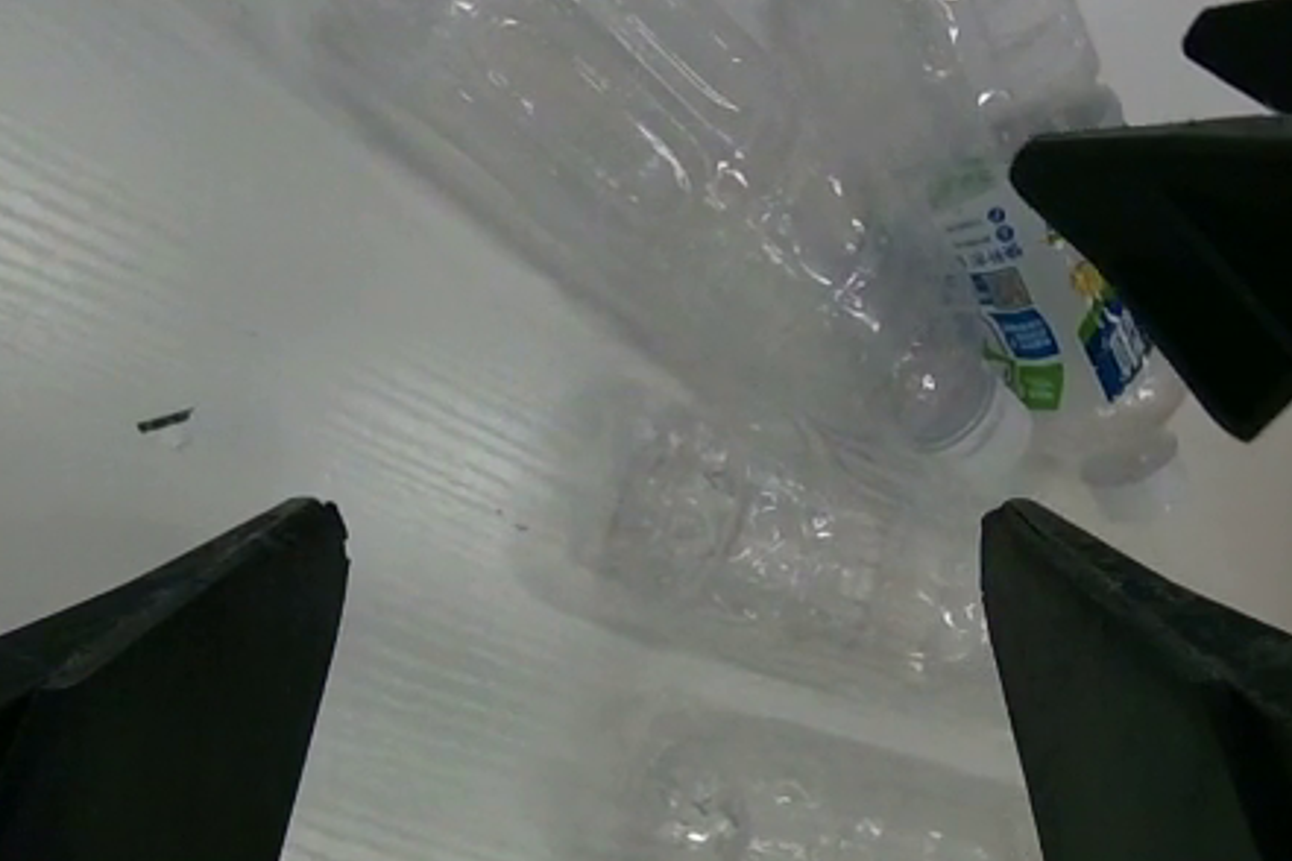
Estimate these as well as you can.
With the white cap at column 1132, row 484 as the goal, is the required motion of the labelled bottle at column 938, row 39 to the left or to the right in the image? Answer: right
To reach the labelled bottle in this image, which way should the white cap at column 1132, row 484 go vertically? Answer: up
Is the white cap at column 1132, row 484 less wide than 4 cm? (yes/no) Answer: yes
